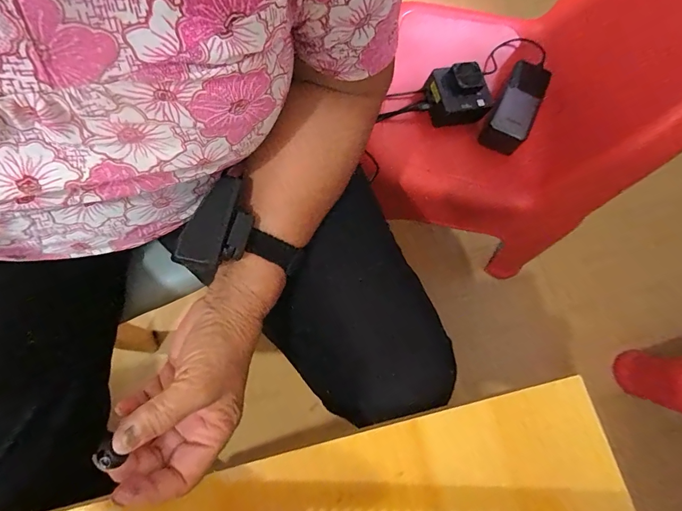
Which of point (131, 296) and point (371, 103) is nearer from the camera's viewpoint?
point (371, 103)

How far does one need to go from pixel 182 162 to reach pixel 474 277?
747 millimetres

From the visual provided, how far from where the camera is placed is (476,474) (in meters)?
0.299

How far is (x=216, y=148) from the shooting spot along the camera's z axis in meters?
0.233

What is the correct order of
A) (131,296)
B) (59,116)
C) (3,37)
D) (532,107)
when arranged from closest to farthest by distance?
(3,37)
(59,116)
(131,296)
(532,107)

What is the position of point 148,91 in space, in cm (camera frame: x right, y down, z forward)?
(-9.6, -8.2, 18.6)

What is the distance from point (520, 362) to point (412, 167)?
0.508 meters

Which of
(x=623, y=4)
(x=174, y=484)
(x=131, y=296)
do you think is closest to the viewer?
(x=174, y=484)

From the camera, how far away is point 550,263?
87.3cm

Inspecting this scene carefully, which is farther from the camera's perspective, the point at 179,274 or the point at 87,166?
the point at 179,274

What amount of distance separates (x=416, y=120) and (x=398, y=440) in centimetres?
43.2

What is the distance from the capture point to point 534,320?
0.856 meters

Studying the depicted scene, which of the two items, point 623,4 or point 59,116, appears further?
point 623,4

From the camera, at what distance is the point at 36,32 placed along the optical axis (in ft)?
0.499

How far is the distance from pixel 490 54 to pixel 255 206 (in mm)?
513

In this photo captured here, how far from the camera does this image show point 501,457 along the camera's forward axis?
30.2 cm

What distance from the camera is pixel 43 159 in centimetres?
20.8

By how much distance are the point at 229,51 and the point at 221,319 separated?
179 millimetres

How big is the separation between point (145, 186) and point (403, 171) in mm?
408

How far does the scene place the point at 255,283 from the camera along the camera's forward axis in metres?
0.295

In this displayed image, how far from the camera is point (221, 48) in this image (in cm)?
18.3

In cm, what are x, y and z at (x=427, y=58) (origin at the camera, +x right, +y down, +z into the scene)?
(15.2, -34.8, 67.0)

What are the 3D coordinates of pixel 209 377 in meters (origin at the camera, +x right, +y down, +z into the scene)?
(-0.085, 0.078, 0.261)
